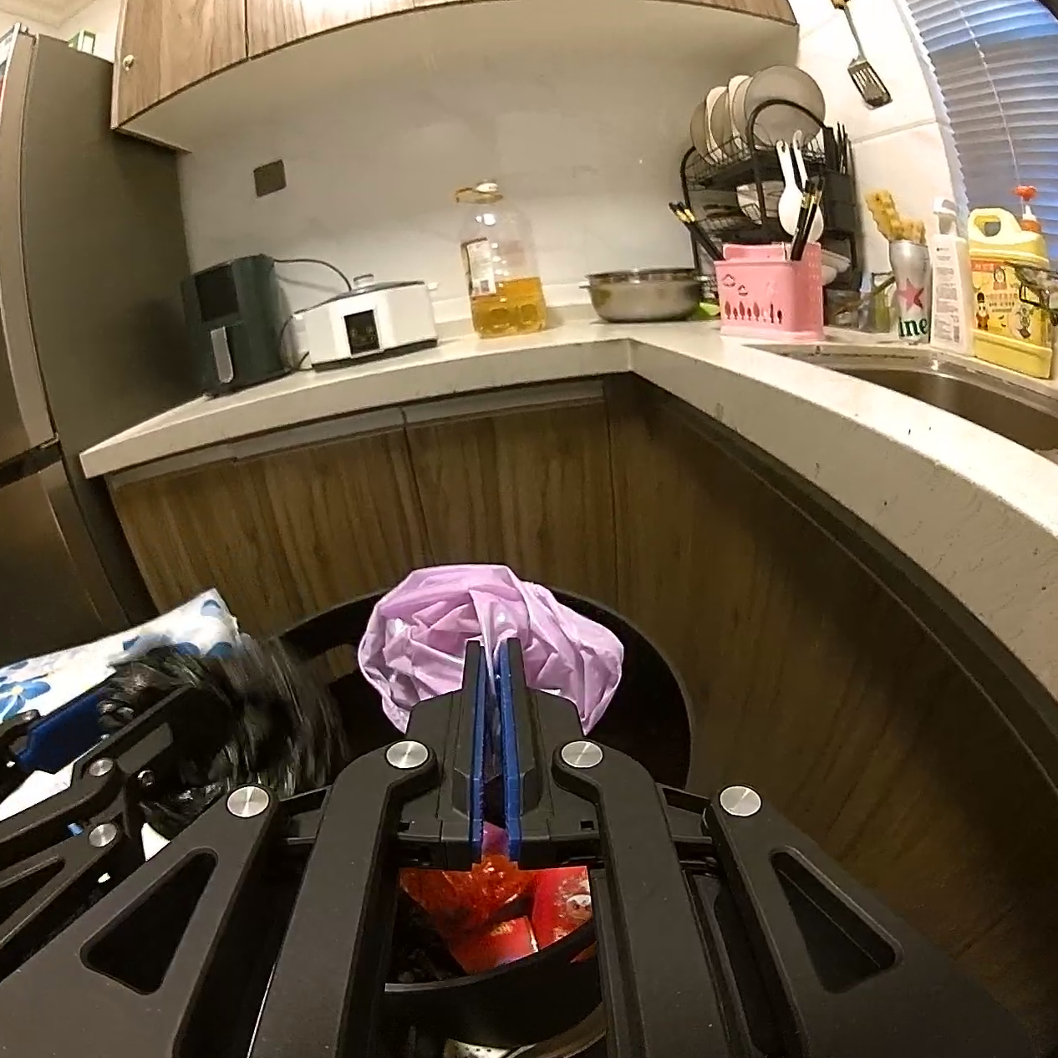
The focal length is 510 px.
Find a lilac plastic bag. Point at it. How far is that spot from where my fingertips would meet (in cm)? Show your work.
Where the fingertips would meet: at (496, 671), depth ≈ 12.9 cm
Lilac plastic bag: at (421, 627), depth ≈ 14.1 cm
Ahead = object depth - fingertip depth = 14.1 - 12.9 = 1.2 cm
Right of the fingertips ≈ -2.1 cm
Down from the fingertips ≈ -0.9 cm
Total distance = √(ahead² + right² + down²) = √(1.2² + (-2.1)² + (-0.9)²) = 2.6 cm
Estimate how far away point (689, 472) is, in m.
0.584
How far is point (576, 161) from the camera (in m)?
1.011
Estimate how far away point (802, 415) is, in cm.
25.4
